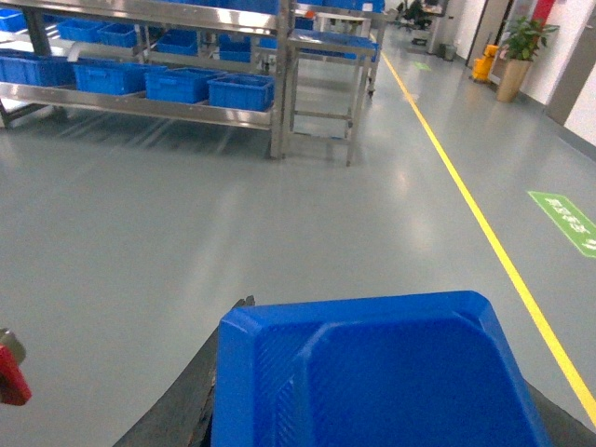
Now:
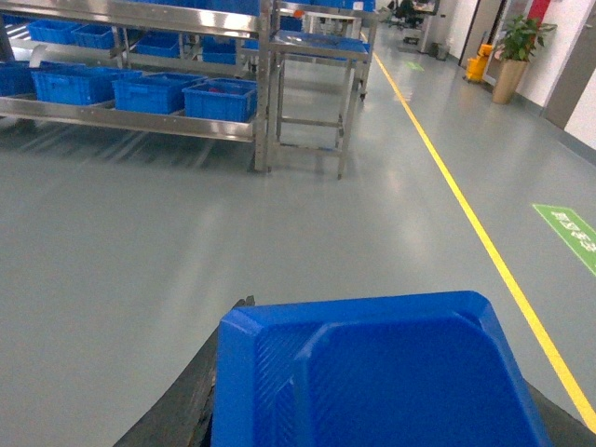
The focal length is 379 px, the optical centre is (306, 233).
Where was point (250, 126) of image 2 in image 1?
[267, 115]
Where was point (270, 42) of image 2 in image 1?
[287, 38]
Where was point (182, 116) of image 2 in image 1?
[206, 106]
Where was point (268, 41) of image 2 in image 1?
[286, 37]
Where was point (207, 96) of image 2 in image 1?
[229, 87]
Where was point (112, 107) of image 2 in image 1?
[143, 97]
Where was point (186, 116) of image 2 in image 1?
[210, 106]
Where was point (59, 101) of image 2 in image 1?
[95, 92]
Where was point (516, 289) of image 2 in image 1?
[507, 261]
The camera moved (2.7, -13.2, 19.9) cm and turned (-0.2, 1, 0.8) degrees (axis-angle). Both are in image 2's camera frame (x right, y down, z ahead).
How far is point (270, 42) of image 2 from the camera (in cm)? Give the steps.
In image 1: (287, 38)
Lens distortion: small
Corrected for the turn = (287, 38) rotated by (0.2, -1, -0.8) degrees = (278, 36)
Parallax in x = 278 - 270 = 8 px, too small to triangulate
Estimated depth ≈ 199.6 cm
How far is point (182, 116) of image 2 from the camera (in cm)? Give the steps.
In image 1: (206, 106)
Lens distortion: small
Corrected for the turn = (206, 106) rotated by (0.2, -1, -0.8) degrees = (197, 105)
Parallax in x = 197 - 182 = 15 px
Pixels from centre = 197 - 306 = -109 px
Depth = (focal length · move right - pixels from centre · move ahead) / parallax = (379 · 2.7 - (-109) · 19.9) / 15 = (1023.3 - (-2169.1)) / 15 = 3192.4 / 15 = 212.8 cm
